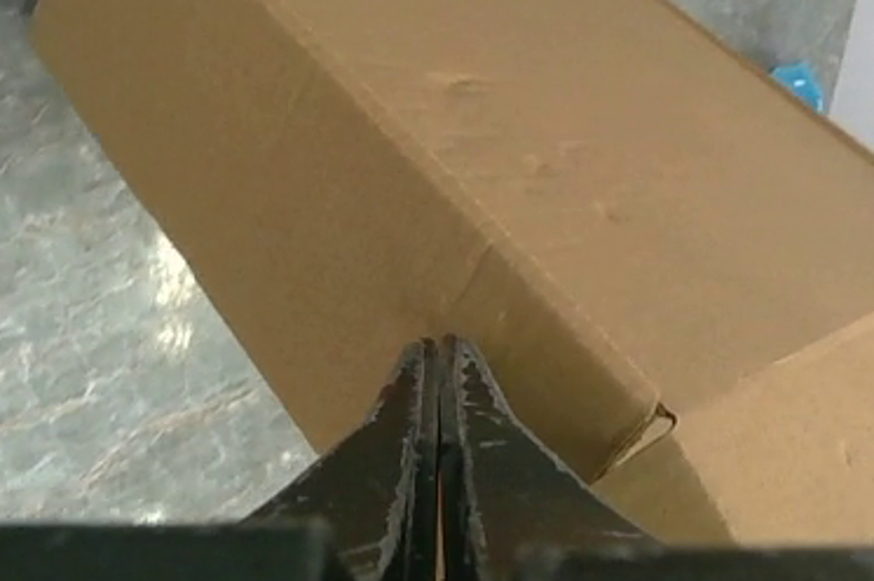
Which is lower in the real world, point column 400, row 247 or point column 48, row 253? point column 48, row 253
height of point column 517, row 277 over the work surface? 16.6 cm
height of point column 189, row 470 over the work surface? 0.0 cm
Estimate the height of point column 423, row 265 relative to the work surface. 14.7 cm
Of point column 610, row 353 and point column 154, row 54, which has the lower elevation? point column 154, row 54
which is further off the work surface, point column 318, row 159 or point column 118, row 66 point column 318, row 159
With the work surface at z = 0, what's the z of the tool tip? 15.8 cm
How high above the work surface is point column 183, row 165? 7.6 cm
